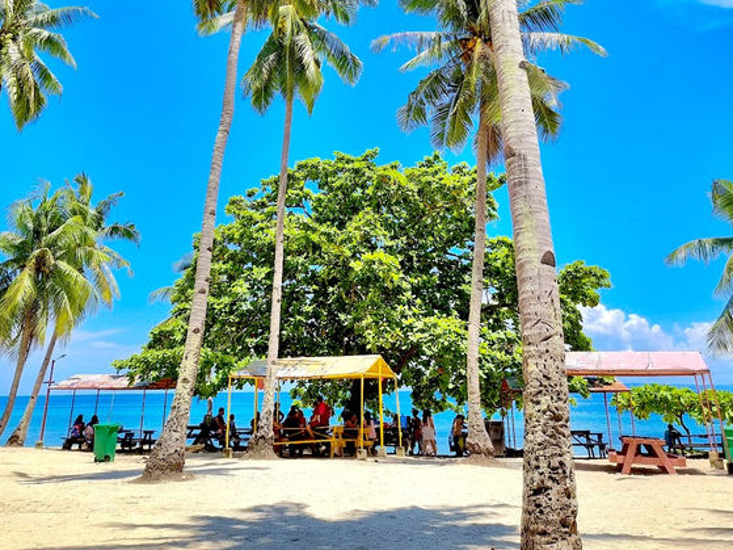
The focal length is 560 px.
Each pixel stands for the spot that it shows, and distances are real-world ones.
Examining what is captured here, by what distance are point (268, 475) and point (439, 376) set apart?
901 centimetres

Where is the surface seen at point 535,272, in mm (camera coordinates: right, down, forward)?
(1358, -22, 4534)

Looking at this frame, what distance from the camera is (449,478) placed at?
39.8 ft

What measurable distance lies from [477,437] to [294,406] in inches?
289

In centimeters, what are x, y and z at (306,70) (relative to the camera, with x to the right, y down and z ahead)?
(-188, -638, 1721)

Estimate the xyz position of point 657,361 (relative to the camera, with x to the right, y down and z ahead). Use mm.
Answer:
(8067, 2396, 15813)

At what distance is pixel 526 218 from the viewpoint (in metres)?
4.70

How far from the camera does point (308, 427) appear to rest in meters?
18.1

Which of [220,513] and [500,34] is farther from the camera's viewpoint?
[220,513]

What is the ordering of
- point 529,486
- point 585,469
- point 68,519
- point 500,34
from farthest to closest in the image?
1. point 585,469
2. point 68,519
3. point 500,34
4. point 529,486

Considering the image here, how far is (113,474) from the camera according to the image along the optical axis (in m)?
12.3

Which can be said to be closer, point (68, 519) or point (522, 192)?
point (522, 192)

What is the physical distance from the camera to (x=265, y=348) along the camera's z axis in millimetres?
21440

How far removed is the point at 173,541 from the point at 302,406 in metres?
15.5

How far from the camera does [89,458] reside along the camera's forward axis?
17.4 m

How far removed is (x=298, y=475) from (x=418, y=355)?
926cm

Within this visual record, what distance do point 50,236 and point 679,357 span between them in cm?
2326

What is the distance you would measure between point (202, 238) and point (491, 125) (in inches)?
354

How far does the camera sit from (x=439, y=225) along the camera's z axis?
2179cm

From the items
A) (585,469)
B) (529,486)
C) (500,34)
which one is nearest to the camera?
(529,486)

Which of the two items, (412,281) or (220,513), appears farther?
(412,281)

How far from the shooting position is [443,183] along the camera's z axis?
2142 cm

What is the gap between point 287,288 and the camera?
21213 mm
